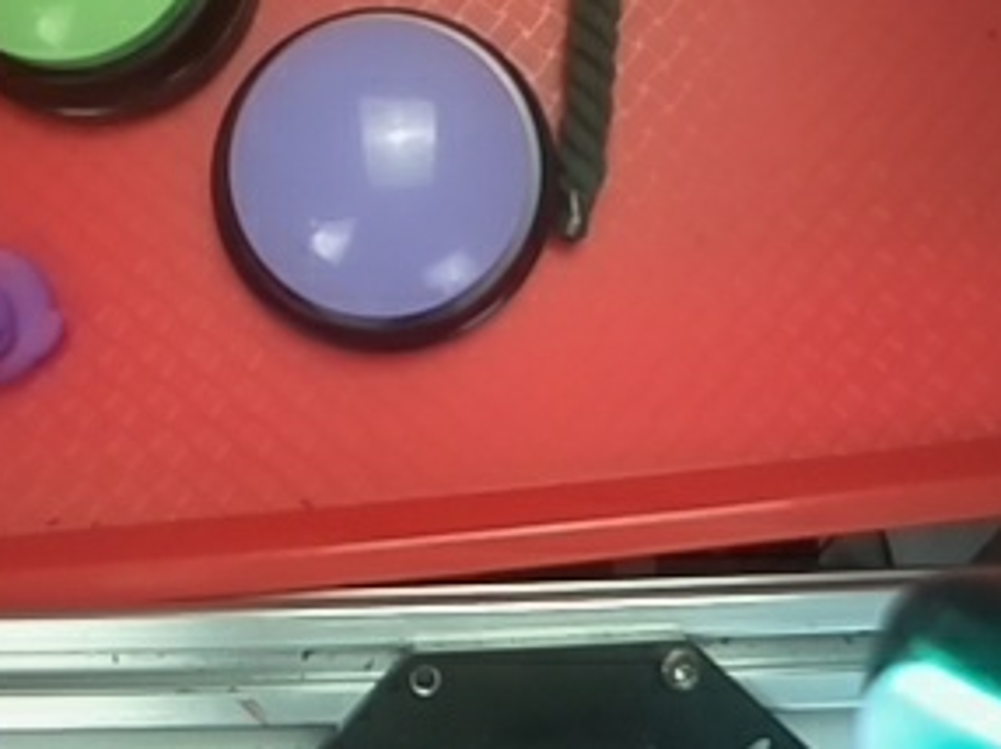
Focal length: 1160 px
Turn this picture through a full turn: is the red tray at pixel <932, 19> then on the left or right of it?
Right

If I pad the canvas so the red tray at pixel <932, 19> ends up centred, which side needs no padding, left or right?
Left

